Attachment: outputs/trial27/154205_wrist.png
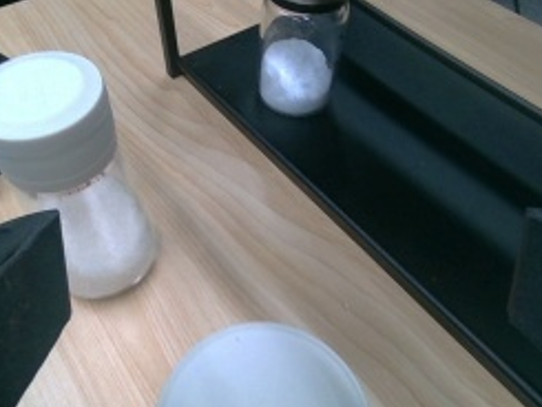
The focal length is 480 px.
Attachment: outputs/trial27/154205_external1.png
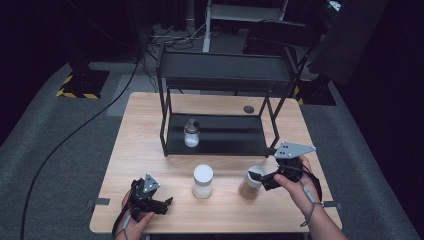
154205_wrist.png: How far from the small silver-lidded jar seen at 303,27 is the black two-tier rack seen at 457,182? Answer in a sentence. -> I'd say 0.143 meters.
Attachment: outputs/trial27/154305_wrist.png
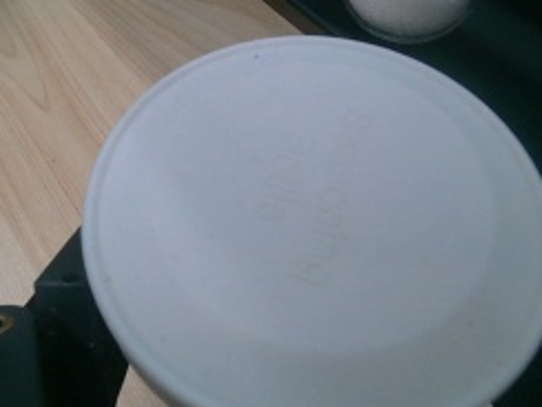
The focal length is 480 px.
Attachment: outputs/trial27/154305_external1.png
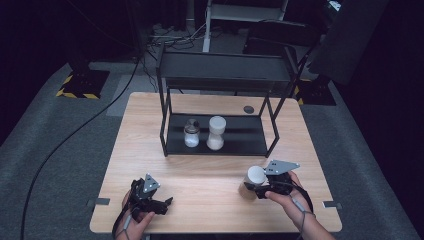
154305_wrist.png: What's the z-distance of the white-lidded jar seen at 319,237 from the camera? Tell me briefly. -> About 0.070 meters from the camera.
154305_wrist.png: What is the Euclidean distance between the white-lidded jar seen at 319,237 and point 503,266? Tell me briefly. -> About 0.026 meters, straight-line.
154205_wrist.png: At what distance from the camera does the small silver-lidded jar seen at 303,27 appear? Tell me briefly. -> 0.298 meters, roughly.
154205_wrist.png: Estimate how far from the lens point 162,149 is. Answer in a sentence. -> That's 0.348 meters.
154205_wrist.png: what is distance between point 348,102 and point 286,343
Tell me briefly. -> approx 0.275 meters
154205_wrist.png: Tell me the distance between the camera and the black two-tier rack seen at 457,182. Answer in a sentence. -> The camera is 0.328 meters from the black two-tier rack seen at 457,182.
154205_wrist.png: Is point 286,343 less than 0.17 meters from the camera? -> Yes
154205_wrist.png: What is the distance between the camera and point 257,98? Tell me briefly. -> About 0.369 meters from the camera.
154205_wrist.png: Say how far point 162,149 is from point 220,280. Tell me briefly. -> Around 0.116 meters, point to point.
